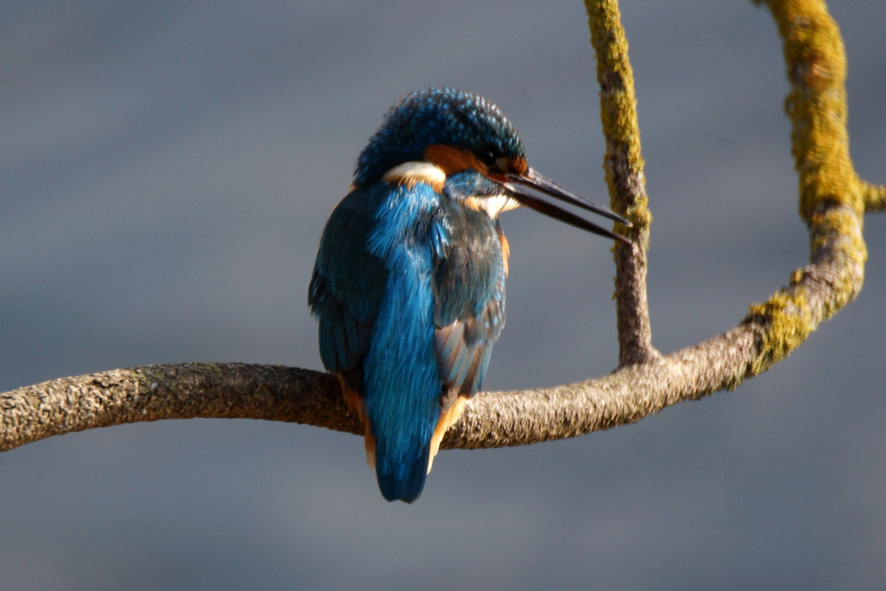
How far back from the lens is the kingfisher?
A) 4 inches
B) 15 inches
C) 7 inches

B

